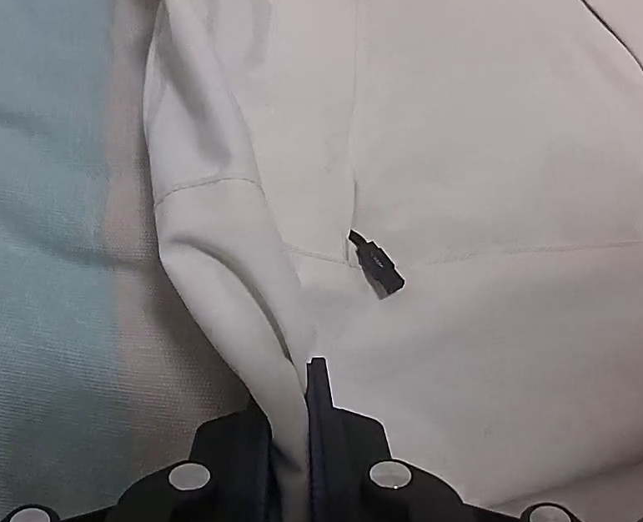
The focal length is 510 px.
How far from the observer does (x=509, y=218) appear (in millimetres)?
168

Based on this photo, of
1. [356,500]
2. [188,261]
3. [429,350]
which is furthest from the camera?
[429,350]

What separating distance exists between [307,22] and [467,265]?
0.362 feet

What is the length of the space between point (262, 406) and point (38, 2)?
0.203m

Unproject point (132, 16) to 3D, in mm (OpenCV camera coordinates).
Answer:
(-78, -103, 188)

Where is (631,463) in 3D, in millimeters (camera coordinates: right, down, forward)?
(113, 72, 151)

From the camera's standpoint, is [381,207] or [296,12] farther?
[296,12]

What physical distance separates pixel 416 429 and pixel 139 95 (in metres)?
0.147

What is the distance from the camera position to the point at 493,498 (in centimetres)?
13.5

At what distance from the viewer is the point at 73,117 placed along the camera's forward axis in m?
0.166

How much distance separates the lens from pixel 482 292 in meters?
0.156

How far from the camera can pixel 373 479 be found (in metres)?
0.077

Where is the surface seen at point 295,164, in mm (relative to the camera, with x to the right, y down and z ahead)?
(-8, -30, 158)

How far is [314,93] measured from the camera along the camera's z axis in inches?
6.76

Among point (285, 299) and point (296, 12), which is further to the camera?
point (296, 12)

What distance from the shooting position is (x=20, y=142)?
0.523 ft

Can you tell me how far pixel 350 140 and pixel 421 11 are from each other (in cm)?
8.2

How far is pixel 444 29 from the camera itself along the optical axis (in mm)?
198

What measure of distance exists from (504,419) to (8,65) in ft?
0.732

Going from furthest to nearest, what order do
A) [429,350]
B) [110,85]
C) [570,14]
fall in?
1. [570,14]
2. [110,85]
3. [429,350]

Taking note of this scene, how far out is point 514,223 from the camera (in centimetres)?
16.8

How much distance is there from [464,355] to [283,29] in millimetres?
134
